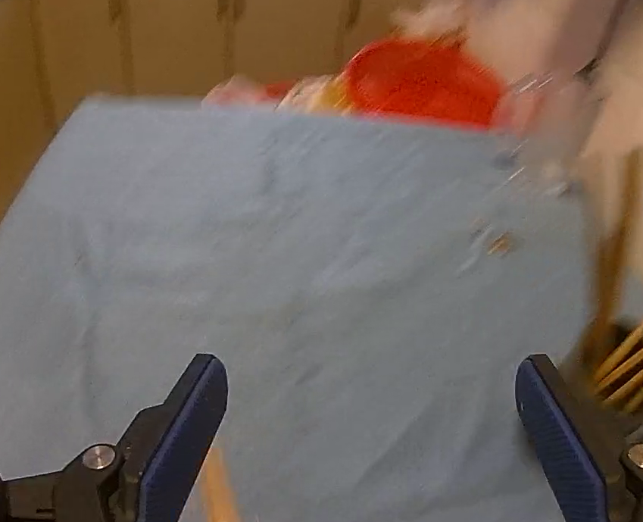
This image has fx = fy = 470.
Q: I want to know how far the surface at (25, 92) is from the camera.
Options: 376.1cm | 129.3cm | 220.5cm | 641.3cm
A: 129.3cm
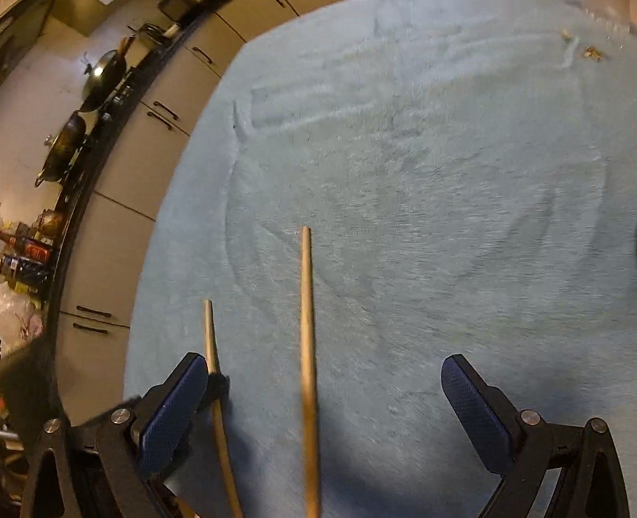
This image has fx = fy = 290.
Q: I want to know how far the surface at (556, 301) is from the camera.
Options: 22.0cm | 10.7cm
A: 10.7cm
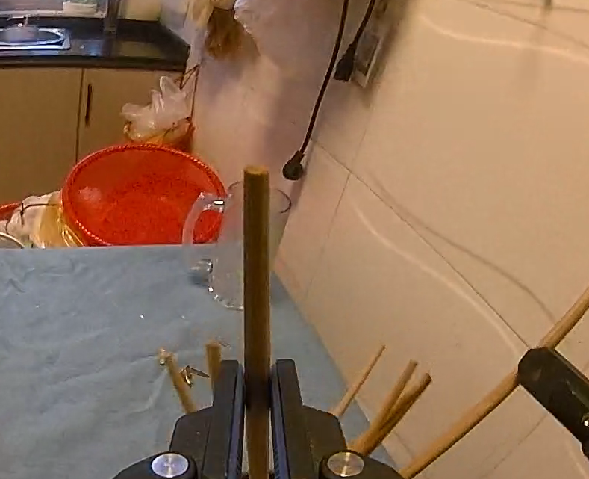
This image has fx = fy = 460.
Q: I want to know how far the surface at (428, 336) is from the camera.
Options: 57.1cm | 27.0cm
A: 57.1cm
